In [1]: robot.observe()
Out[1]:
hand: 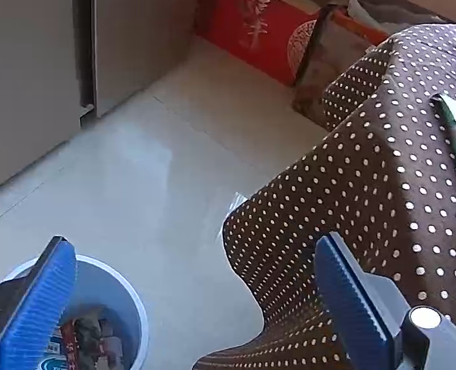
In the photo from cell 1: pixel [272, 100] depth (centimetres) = 131.2
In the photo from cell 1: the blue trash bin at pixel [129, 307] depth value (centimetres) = 60.0
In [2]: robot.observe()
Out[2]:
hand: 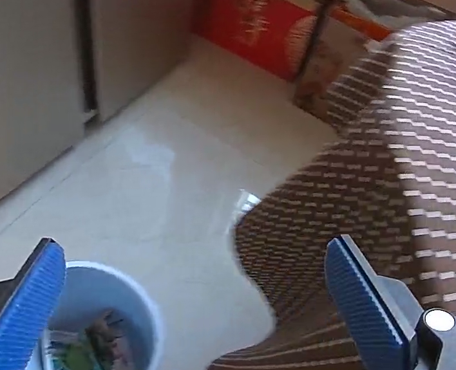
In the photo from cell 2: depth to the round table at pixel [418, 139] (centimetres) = 22.8
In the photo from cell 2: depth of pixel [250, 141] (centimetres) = 117.4
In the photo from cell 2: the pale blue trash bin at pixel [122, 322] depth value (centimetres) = 69.8
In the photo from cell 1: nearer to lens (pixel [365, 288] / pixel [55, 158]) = pixel [365, 288]
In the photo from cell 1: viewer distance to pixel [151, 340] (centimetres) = 78.0
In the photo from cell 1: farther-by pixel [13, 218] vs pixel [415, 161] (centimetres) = 64.6
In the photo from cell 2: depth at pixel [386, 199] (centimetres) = 21.9
